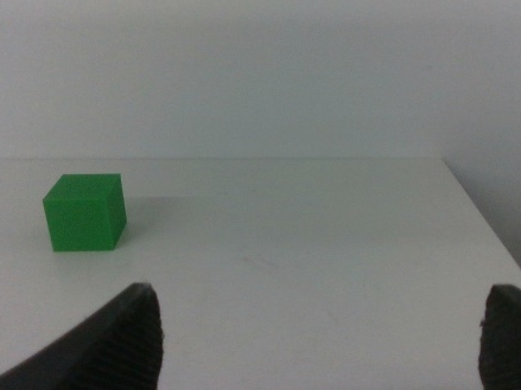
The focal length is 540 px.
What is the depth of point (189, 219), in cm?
52.6
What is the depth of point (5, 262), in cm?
45.5
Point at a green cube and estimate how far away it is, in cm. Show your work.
Location: (83, 202)
Edges: (45, 212), (125, 212)
Size in the image = 125 − 45 = 80 px
Real size ≈ 6.9 cm
Distance from the camera = focal length × real size / size in the image = 540 × 6.9 / 80 = 46.6 cm
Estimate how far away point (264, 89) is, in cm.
62.8
